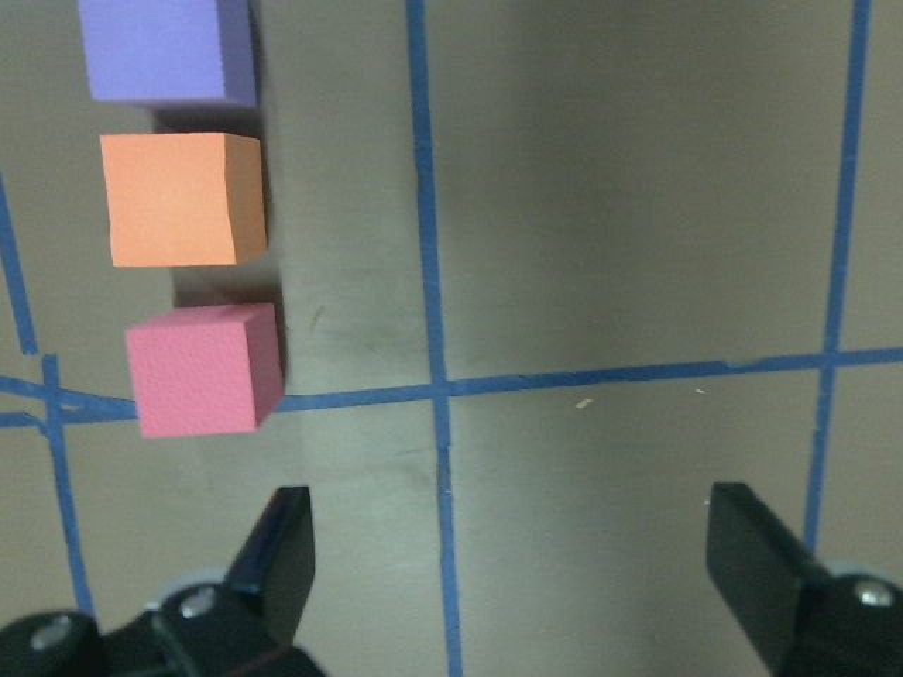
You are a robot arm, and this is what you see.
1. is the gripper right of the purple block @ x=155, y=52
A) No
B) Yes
B
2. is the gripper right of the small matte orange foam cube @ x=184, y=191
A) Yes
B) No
A
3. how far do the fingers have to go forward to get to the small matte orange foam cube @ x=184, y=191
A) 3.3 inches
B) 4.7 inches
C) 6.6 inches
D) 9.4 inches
C
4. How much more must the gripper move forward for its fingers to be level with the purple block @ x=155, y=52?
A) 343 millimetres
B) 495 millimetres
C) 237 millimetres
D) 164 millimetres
D
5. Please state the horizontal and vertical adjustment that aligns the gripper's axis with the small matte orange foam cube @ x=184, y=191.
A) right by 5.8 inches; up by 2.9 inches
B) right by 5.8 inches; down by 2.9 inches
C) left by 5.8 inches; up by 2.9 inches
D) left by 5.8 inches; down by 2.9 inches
C
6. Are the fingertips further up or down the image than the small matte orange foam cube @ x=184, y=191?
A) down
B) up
A
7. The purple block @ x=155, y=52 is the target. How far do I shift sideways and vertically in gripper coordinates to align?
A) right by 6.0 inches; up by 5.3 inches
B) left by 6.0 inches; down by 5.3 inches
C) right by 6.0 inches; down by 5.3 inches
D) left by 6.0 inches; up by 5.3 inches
D
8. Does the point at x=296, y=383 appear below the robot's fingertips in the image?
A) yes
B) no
B
